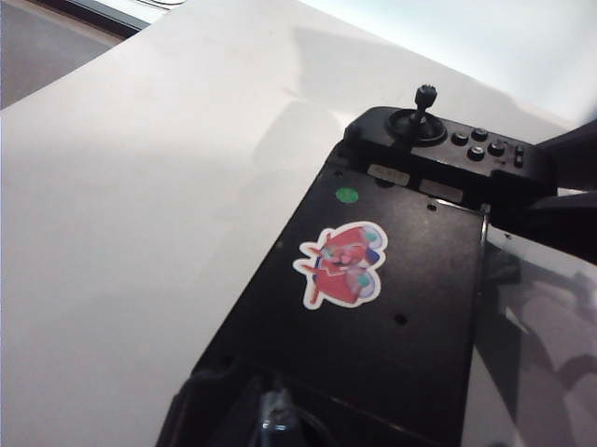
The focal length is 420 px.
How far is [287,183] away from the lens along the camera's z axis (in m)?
0.23

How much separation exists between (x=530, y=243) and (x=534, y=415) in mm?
110

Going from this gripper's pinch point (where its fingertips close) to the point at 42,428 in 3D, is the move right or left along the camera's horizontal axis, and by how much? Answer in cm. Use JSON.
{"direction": "left", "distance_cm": 7.1}

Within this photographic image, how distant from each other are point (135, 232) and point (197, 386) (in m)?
0.09

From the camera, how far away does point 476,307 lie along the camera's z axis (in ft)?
0.54

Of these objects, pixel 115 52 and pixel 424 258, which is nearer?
pixel 424 258

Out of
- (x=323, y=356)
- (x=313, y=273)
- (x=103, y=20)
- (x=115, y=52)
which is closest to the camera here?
(x=323, y=356)

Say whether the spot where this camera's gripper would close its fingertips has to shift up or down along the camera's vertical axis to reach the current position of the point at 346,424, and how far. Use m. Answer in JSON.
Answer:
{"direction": "down", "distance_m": 0.019}

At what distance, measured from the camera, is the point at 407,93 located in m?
0.34

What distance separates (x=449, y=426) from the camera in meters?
0.13

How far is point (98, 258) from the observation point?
0.17m

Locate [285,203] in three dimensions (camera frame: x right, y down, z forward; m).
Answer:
(-0.011, -0.011, 0.223)

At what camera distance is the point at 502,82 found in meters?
0.42

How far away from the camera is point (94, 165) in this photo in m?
0.21

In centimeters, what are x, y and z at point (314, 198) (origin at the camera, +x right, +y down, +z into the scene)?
(0.4, -1.2, 19.0)

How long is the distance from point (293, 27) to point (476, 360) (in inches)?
12.10

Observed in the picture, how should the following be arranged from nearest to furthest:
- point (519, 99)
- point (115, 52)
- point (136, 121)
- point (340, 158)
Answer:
point (340, 158) → point (136, 121) → point (115, 52) → point (519, 99)

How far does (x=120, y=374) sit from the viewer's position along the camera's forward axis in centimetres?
14.6

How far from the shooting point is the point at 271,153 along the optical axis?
24.8 cm

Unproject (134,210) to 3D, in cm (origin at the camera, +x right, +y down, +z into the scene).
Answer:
(-7.8, -0.6, 19.4)

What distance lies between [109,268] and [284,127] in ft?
0.46

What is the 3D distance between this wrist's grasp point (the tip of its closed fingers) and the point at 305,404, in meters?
0.03

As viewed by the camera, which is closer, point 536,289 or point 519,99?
point 536,289

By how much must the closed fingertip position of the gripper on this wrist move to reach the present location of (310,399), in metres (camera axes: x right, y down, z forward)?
(0.010, 0.013, 0.030)

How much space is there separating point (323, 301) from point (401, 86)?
255 millimetres
